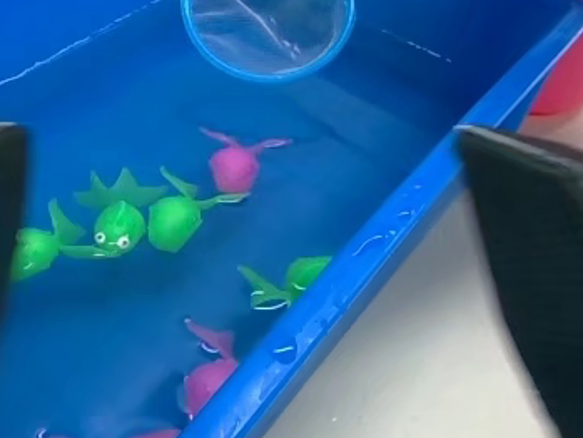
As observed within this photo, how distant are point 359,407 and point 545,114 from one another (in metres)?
0.213

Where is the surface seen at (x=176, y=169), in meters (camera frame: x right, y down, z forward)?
(-0.048, -0.020, 0.267)

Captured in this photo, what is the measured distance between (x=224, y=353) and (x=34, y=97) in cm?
15.1

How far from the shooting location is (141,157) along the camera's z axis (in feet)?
0.881

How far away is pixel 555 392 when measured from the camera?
0.267ft

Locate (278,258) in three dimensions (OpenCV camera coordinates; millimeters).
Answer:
(-6, 14, 248)

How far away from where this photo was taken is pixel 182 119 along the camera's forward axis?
29.0 centimetres

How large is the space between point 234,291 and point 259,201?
0.045 m

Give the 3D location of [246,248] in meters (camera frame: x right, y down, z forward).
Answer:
(-0.018, 0.011, 0.248)

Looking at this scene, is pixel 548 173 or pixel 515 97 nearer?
pixel 548 173

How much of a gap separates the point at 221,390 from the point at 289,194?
5.24 inches

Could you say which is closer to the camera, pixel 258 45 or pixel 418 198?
pixel 418 198

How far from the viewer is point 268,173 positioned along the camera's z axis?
0.907 feet

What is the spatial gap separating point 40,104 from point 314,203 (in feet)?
0.428

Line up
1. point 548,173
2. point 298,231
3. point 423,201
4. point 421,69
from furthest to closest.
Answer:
point 421,69 → point 298,231 → point 423,201 → point 548,173

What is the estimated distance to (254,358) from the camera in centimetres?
15.3

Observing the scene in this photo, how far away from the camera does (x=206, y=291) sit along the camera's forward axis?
9.14 inches

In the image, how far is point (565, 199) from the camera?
0.076 m

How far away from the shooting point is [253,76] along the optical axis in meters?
0.268

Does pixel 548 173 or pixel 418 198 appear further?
pixel 418 198

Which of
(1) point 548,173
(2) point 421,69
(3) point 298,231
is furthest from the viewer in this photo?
(2) point 421,69

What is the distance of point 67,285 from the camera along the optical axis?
22.3 centimetres

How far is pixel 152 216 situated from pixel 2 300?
0.164 m
